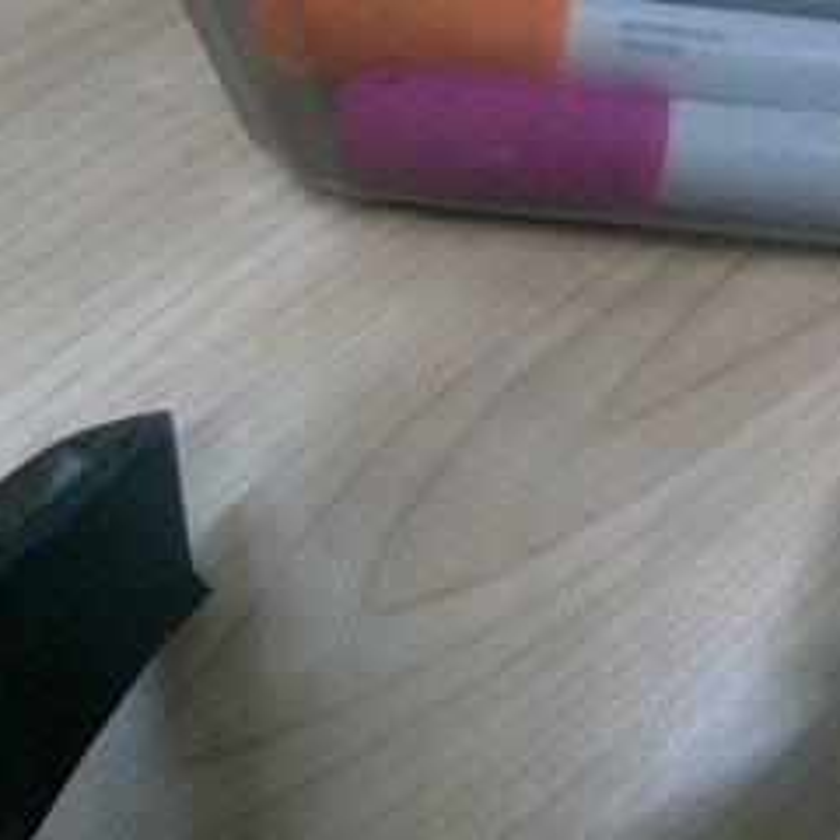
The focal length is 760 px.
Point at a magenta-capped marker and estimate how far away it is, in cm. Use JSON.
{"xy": [498, 141], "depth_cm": 10.5}
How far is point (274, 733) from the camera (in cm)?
9.1
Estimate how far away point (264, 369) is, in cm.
11.1
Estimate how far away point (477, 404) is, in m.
0.109
